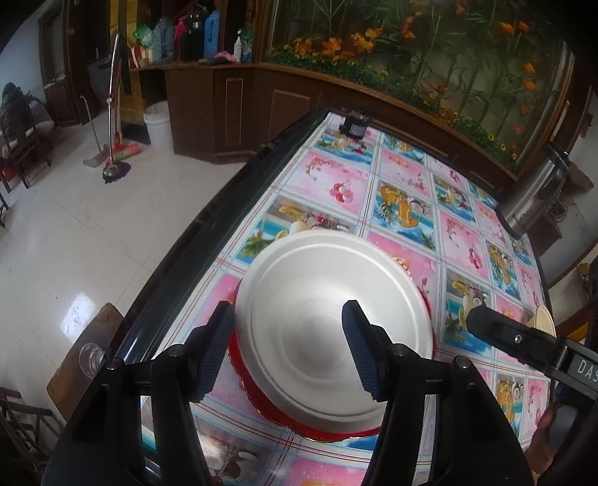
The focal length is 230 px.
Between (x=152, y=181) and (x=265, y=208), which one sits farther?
(x=152, y=181)

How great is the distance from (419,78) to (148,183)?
1.825 metres

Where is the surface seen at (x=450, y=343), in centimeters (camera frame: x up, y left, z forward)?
(-13.3, -22.1, 23.4)

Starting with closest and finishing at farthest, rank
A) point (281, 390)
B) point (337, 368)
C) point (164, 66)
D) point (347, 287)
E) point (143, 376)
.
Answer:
point (143, 376)
point (281, 390)
point (337, 368)
point (347, 287)
point (164, 66)

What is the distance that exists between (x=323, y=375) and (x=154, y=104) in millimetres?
2088

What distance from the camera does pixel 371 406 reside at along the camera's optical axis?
4.45 inches

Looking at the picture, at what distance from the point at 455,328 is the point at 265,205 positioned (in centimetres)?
33.2

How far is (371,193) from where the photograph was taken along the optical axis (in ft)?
1.253

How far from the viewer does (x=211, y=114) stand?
1.233 metres

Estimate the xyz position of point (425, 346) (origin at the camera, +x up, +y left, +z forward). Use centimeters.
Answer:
(-7.8, -10.6, 14.2)

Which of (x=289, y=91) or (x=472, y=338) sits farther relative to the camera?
(x=289, y=91)

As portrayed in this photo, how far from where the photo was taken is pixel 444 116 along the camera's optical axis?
0.922m

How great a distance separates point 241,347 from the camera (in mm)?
125

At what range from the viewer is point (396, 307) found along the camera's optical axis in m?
0.174

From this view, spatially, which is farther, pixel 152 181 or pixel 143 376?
pixel 152 181

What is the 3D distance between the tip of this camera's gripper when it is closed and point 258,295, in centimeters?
2.7

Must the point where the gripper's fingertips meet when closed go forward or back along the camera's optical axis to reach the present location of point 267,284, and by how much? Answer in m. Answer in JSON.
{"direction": "forward", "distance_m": 0.028}

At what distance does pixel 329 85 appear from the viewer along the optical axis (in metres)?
1.024

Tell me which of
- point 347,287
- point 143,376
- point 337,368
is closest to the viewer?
point 143,376

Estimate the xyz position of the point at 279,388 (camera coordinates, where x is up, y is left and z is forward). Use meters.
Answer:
(-0.084, 0.004, 0.116)

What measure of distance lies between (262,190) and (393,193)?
24.2 centimetres

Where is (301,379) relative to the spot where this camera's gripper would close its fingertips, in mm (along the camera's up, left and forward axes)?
(-54, -10, 4)

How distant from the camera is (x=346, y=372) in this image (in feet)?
0.474

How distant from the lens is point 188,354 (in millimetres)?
73

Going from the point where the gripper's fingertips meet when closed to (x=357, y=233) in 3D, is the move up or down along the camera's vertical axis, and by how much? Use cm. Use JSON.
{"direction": "up", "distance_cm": 5.2}

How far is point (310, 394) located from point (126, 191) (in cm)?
168.0

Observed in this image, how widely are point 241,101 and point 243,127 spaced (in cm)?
20.2
